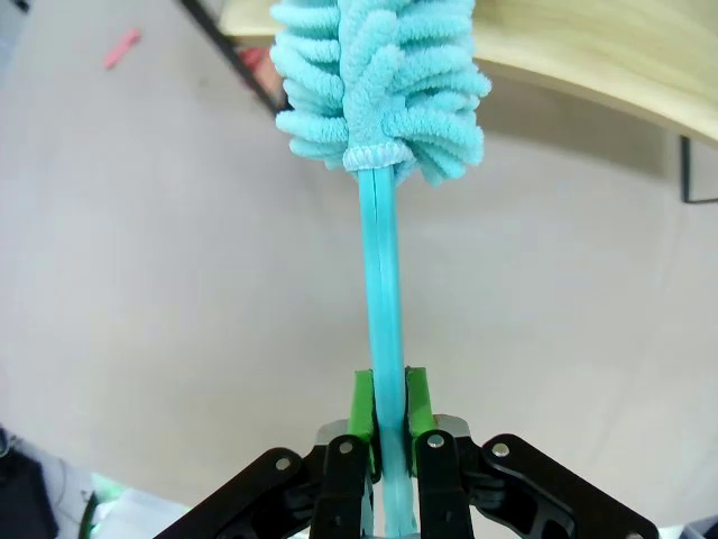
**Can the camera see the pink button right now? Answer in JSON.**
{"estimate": false}

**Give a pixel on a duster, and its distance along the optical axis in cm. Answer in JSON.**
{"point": [381, 80], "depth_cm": 11}

